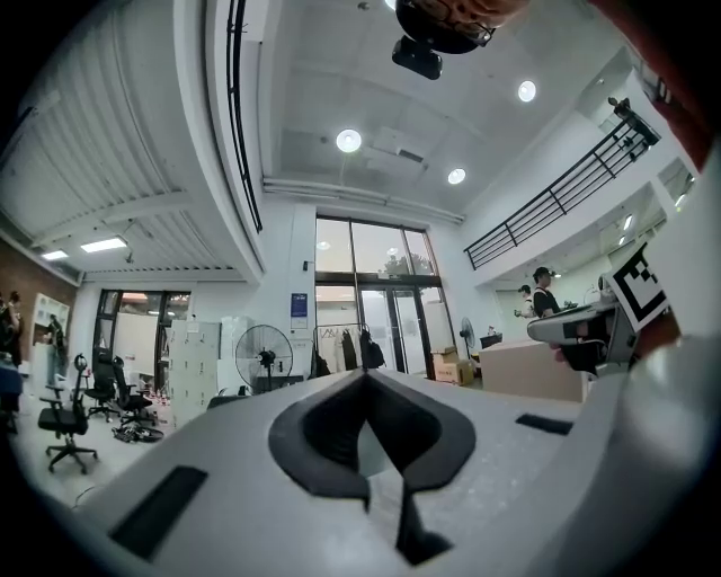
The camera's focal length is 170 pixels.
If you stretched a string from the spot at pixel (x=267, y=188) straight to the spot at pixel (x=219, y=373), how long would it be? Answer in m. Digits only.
3.89
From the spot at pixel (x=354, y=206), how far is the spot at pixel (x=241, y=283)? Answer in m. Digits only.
3.29
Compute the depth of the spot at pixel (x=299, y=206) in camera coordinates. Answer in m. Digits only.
3.87
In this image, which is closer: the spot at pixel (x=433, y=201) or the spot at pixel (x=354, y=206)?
spot at pixel (x=354, y=206)
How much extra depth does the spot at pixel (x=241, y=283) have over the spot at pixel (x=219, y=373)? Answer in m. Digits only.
0.95
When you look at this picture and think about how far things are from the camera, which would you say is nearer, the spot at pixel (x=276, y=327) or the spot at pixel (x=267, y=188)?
spot at pixel (x=276, y=327)
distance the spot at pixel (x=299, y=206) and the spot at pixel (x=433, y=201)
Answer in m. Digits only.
4.28
